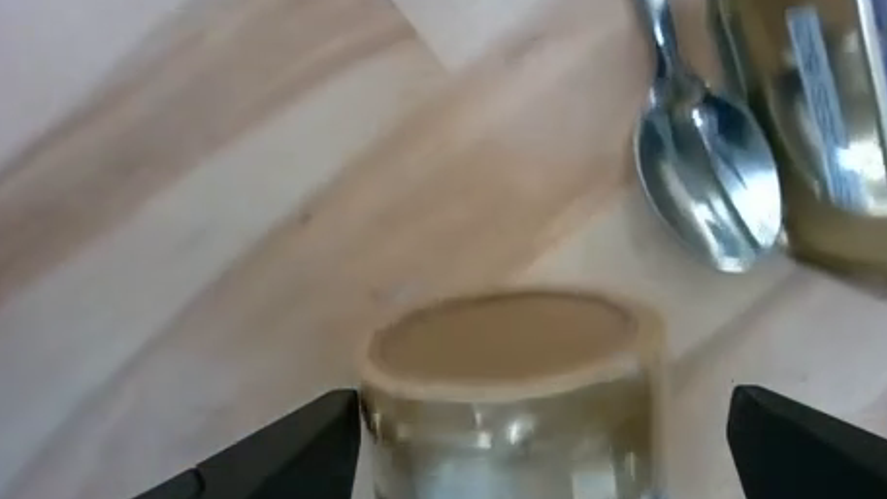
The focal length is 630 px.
Robot, how far are your fingertips from the gold lid (metres)?

about 0.017 meters

